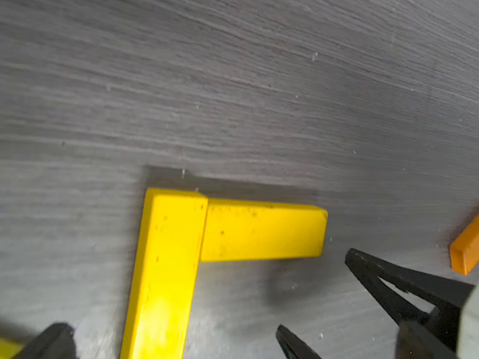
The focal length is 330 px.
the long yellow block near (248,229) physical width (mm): 32
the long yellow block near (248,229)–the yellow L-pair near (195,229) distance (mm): 34
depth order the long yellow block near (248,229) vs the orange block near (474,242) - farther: orange block
